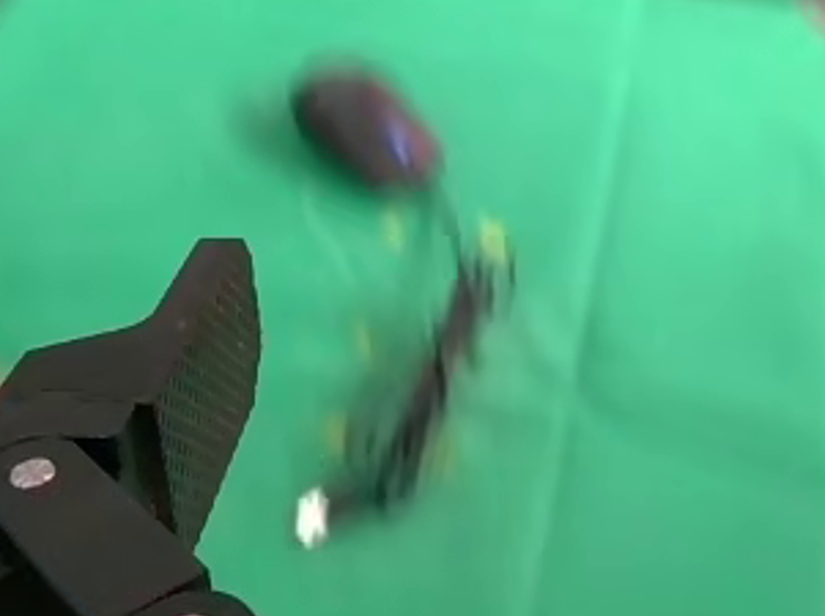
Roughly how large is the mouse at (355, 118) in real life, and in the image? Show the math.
Physical size ≈ 9.2 cm
Endpoints: (307, 77), (430, 182)
Apparent size = √((430 - 307)² + (182 - 77)²) = 162 px
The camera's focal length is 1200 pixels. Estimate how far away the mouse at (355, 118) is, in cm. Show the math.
Depth = focal length × physical size / apparent size = 1200 × 9.2 / 162 = 68.1 cm
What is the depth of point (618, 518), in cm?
55.4
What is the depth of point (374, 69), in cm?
74.2
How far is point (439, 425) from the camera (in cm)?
57.8
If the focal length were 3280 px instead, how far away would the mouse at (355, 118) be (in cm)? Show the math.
Depth = focal length × physical size / apparent size = 3280 × 9.2 / 162 = 186.3 cm
